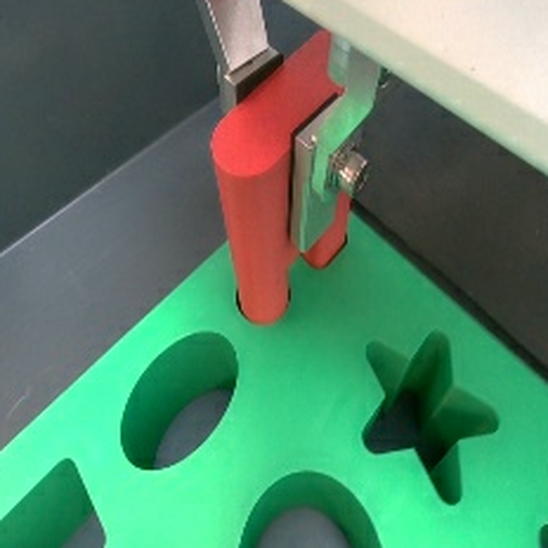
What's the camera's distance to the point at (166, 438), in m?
0.196 m
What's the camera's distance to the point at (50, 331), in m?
0.231 m
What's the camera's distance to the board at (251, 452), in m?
0.146 m
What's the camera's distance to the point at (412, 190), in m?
0.246 m
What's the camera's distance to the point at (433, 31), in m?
0.067 m
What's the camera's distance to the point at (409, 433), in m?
0.192 m
